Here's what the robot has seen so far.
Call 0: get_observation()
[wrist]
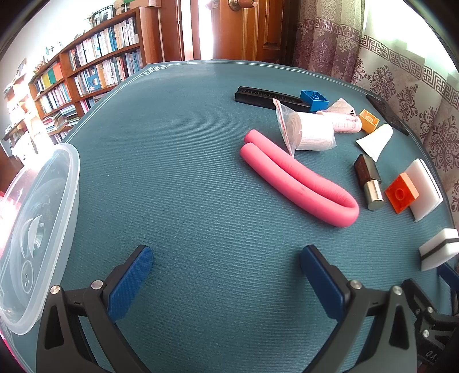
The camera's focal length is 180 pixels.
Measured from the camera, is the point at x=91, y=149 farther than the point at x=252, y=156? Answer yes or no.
yes
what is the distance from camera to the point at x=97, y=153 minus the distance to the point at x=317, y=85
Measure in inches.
-5.1 in
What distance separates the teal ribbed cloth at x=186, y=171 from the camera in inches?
5.8 in
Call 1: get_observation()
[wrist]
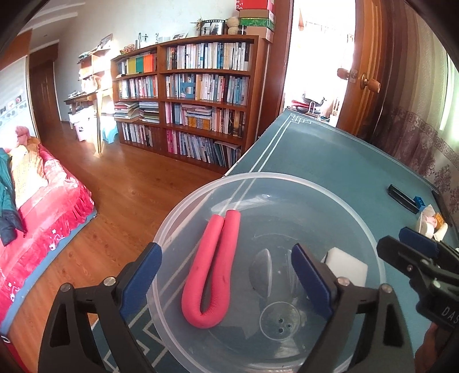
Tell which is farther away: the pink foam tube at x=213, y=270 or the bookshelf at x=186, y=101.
the bookshelf
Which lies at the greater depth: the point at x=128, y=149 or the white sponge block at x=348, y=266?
the point at x=128, y=149
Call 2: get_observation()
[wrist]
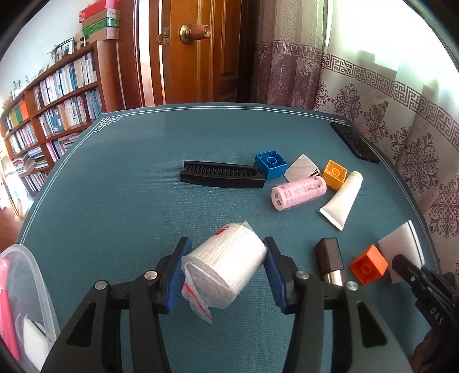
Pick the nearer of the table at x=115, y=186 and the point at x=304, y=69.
the table at x=115, y=186
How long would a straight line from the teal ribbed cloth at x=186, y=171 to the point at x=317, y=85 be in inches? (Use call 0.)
14.3 in
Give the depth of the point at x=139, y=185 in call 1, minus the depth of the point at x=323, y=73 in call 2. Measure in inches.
36.2 in
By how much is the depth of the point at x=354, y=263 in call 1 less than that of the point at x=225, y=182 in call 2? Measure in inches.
3.1 in
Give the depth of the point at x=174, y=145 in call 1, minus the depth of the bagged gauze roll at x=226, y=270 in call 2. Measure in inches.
58.1 in
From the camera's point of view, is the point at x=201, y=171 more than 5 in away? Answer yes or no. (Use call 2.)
yes
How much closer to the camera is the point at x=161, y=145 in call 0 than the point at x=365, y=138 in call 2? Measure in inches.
7.8 in
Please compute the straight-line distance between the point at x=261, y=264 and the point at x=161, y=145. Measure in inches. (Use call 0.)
5.7 in
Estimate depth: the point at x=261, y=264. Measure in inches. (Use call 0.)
4.2 in
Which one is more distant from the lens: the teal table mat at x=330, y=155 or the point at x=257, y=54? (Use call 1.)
the point at x=257, y=54
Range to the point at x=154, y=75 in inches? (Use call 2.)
43.9 in
